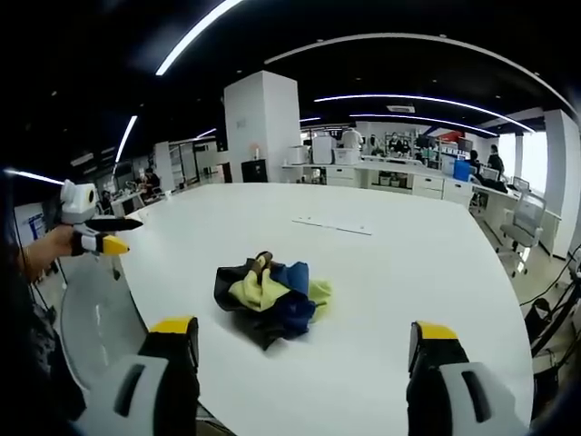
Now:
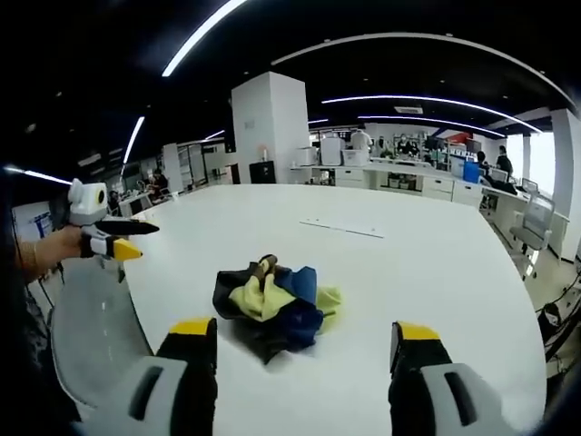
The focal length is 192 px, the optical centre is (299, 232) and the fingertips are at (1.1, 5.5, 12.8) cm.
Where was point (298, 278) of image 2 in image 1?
[291, 272]
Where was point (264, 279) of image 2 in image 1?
[261, 273]
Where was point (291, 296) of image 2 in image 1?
[286, 288]
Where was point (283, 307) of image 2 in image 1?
[279, 298]
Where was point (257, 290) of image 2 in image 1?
[255, 283]
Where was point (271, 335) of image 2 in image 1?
[270, 323]
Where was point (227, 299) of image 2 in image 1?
[227, 293]
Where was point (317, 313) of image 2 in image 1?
[309, 304]
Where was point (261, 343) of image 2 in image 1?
[260, 331]
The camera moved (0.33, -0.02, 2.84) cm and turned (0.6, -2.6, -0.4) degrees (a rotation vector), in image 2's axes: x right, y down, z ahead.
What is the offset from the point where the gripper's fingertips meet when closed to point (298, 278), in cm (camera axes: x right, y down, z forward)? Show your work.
In image 1: (291, 272)
Lens distortion: small
Corrected for the turn = (291, 272) rotated by (-0.6, 2.6, 0.4) degrees = (299, 274)
Disparity in y = 274 − 278 = -4 px, too small to triangulate
Estimated depth ≈ 27.5 cm
Right of the camera ≈ -0.3 cm
Down from the camera ≈ 6.7 cm
Offset = (right, down, depth) − fingertips = (-0.3, 6.7, 27.5) − (1.1, 5.5, 12.8) = (-1.4, 1.2, 14.7) cm
Is that point where the fingertips would close? no
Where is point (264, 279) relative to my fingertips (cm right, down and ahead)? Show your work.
In image 1: (261, 273)
Lens distortion: small
Corrected for the turn = (261, 273) rotated by (-0.6, 2.6, 0.4) degrees = (270, 275)
Disparity in x = 270 − 264 = 6 px, too small to triangulate
Estimated depth ≈ 28.0 cm
Right of the camera ≈ -5.3 cm
Down from the camera ≈ 7.1 cm
Offset = (right, down, depth) − fingertips = (-5.3, 7.1, 28.0) − (1.1, 5.5, 12.8) = (-6.4, 1.6, 15.2) cm
Is that point where the fingertips would close? no
